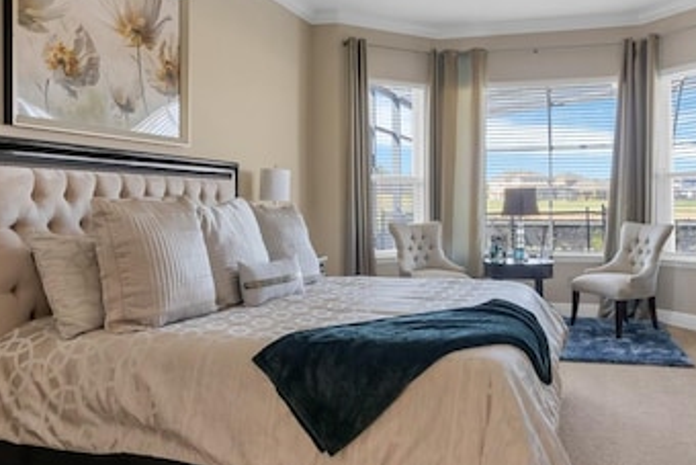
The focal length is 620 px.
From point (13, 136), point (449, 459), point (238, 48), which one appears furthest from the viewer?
point (238, 48)

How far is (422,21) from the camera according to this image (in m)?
6.06

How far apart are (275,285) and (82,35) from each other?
5.25ft

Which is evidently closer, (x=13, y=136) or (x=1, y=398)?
(x=1, y=398)

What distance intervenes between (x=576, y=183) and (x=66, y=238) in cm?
487

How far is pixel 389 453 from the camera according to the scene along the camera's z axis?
1.96 m

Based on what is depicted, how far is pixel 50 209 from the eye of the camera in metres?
2.96

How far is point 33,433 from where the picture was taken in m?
2.44

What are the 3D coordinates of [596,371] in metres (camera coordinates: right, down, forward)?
(1.76, 0.98, 4.17)

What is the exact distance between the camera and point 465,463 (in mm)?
1857

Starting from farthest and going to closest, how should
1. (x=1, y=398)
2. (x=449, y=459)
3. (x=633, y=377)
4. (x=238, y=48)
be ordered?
1. (x=238, y=48)
2. (x=633, y=377)
3. (x=1, y=398)
4. (x=449, y=459)

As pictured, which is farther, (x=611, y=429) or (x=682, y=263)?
(x=682, y=263)

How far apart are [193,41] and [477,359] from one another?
10.3 ft

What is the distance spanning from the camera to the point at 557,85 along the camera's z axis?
600 cm

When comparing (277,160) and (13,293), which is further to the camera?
(277,160)

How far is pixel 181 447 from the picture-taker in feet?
7.37

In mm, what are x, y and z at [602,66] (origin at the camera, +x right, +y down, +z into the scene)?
(2543, -1650, 5791)

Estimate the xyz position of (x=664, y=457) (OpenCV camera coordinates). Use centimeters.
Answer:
(149, 106, 275)

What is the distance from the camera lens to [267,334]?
7.79 feet

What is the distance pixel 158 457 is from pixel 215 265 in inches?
40.6

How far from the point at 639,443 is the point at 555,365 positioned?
664 millimetres

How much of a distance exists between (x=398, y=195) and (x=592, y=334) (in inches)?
92.9

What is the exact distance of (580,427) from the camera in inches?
125
